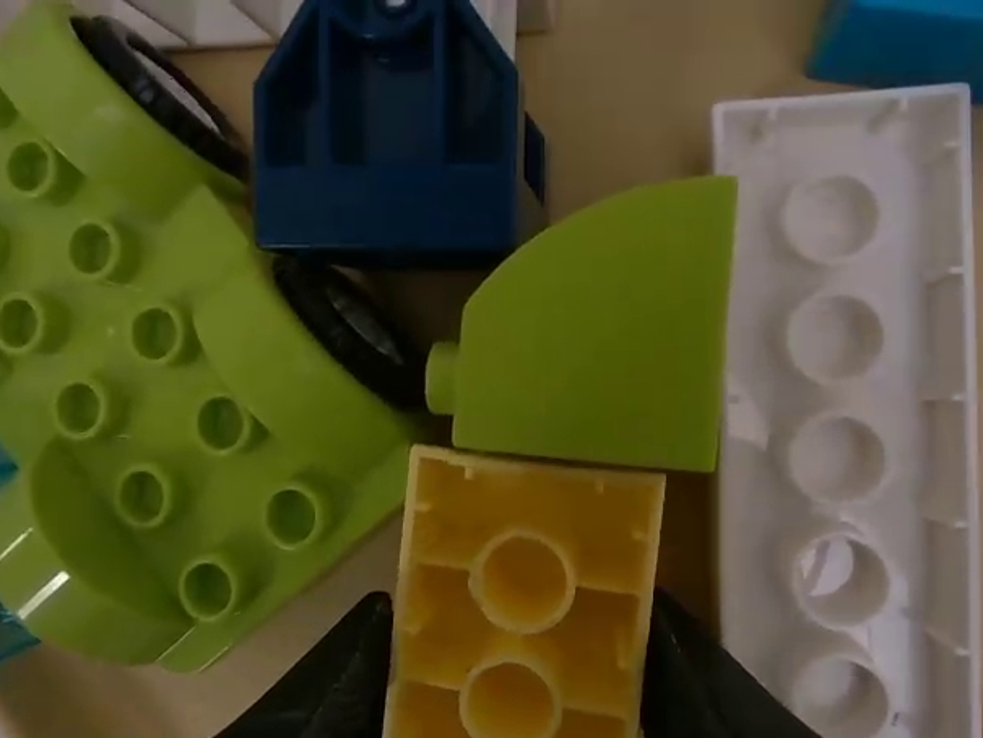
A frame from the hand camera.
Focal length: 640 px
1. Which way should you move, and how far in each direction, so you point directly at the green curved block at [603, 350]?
Right: 1.0 centimetres, then up: 4.6 centimetres.
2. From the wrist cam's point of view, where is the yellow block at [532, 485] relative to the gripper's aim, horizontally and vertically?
Right: 0.2 centimetres, then up: 2.9 centimetres.
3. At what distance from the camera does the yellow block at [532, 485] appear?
7.7 centimetres.
